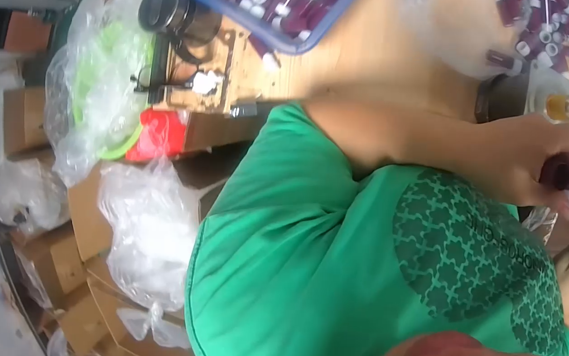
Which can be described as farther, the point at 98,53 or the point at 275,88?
the point at 98,53

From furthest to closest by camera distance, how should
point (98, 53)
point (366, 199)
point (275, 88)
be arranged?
1. point (98, 53)
2. point (275, 88)
3. point (366, 199)

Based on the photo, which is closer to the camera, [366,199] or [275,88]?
[366,199]

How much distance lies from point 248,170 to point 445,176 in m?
0.169

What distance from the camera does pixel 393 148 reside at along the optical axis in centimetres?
23.5

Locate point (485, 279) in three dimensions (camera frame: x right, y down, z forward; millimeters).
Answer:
(155, 79, 164)

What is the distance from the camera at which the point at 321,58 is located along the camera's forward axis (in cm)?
40.2

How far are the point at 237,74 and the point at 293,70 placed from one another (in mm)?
96

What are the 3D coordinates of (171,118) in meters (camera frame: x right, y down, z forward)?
(-0.228, -0.119, 0.517)

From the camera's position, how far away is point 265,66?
1.398 ft

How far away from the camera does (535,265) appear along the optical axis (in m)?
0.169

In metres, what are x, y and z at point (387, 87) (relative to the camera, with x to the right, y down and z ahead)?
(0.154, -0.140, 0.389)

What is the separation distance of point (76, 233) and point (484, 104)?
1.124m

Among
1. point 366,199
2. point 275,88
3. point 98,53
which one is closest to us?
point 366,199

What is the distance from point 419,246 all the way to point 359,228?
0.044m

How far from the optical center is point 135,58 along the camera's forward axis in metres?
0.482

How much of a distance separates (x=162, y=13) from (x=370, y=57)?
31.7cm

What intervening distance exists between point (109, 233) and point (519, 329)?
3.584 feet

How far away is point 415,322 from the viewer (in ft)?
0.470

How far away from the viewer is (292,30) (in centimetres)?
36.4

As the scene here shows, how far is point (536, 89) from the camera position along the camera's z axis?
7.92 inches

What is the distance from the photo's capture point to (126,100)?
0.508 metres
